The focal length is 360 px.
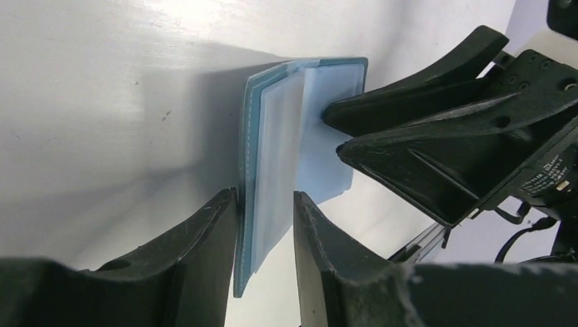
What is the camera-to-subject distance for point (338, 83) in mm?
235

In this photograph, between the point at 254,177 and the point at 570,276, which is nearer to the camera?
the point at 570,276

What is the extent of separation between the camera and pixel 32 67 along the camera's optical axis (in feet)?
0.345

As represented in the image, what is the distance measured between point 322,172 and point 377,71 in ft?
0.325

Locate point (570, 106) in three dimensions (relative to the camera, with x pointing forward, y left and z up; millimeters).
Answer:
(177, -136, 28)

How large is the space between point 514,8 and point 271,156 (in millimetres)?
660

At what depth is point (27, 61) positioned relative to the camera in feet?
0.339

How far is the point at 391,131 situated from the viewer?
0.193 m

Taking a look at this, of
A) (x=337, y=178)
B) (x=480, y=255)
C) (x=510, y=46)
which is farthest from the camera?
(x=480, y=255)

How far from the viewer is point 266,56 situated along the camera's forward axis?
0.183 m

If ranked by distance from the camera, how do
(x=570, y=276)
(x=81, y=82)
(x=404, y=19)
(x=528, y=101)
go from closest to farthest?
(x=570, y=276) < (x=81, y=82) < (x=528, y=101) < (x=404, y=19)

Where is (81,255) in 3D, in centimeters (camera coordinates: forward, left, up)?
(13.7, 8.1, -3.6)

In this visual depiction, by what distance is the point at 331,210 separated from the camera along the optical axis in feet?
0.990

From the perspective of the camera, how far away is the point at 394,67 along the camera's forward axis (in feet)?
1.013

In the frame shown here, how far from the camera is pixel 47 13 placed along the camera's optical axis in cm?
10.3

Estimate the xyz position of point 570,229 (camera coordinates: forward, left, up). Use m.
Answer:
(0.268, -0.204, -0.048)

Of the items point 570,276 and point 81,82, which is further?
point 81,82

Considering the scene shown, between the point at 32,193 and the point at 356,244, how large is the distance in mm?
105

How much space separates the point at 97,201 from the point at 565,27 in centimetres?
27.0

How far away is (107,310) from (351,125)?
0.205m

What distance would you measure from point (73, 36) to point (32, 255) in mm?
77

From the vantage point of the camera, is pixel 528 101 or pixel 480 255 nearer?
pixel 528 101

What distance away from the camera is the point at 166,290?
58 millimetres
